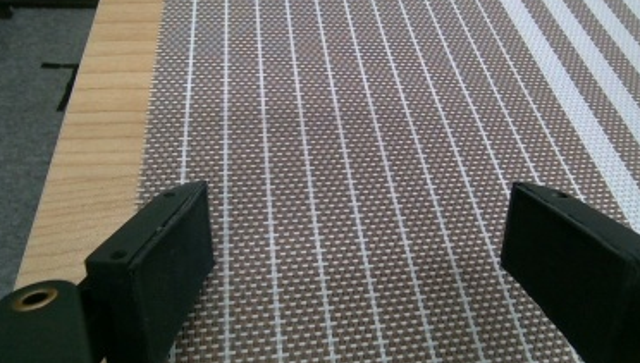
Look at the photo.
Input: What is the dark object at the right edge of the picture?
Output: It is one of your black gripper fingers.
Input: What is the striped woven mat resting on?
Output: A wooden surface
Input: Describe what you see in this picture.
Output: Your two black gripper fingers are open above a brown and white striped woven mat on a light wooden surface, with a grey floor visible at the upper left.
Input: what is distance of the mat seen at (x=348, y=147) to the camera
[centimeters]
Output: 12.5 cm
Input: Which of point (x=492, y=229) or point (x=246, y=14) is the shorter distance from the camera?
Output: point (x=492, y=229)
